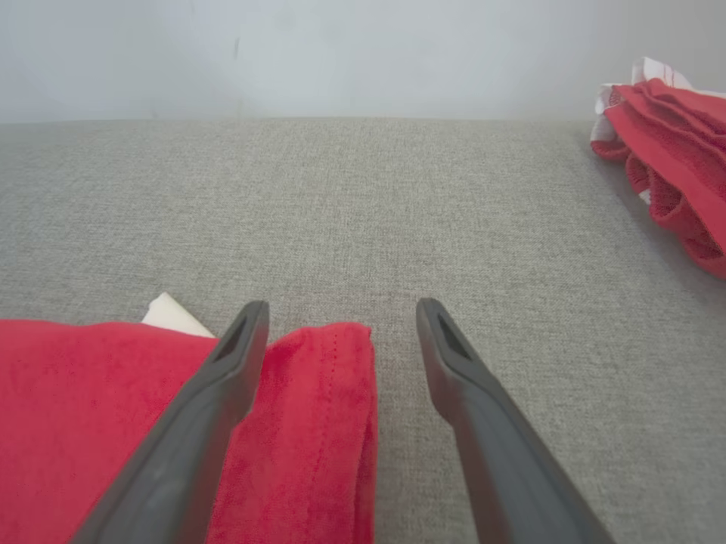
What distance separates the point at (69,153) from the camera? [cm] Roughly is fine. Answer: 24
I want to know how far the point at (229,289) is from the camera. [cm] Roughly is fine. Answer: 15
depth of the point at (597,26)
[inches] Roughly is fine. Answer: 14
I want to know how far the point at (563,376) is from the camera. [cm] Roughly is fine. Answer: 13
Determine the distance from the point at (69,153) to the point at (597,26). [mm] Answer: 452
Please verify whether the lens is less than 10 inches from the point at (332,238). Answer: yes
